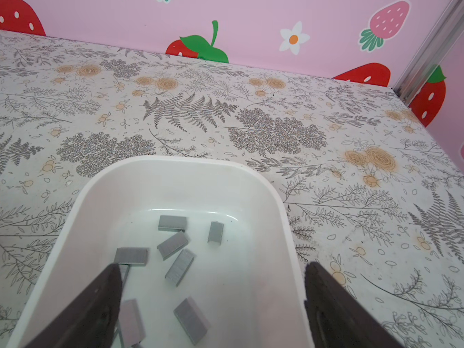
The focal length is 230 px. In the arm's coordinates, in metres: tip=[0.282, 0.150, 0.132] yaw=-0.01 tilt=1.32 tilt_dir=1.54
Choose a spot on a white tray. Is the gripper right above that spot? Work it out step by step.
White tray: pixel (243, 278)
Spot straight below the gripper: (197, 344)
Error right in the image ≈ 0.039 m
Error up in the image ≈ 0.043 m
Image right, in the arm's axes = (cos(yaw), sin(yaw)) = (cos(-0.01), sin(-0.01)) = (1.000, -0.010)
Image up, in the arm's axes = (-sin(yaw), cos(yaw)) = (0.010, 1.000)
Move = error right × image right + error up × image up = 0.039 × (1.000, -0.010) + 0.043 × (0.010, 1.000) = (0.039, 0.043) m
Goal = tip + move = (0.282, 0.150) + (0.039, 0.043) = (0.321, 0.193) m
Distance to move = √(0.039² + 0.043²) = 0.058 m
Lined up (within 0.02 m)? 0.058 ≥ 0.02, so no
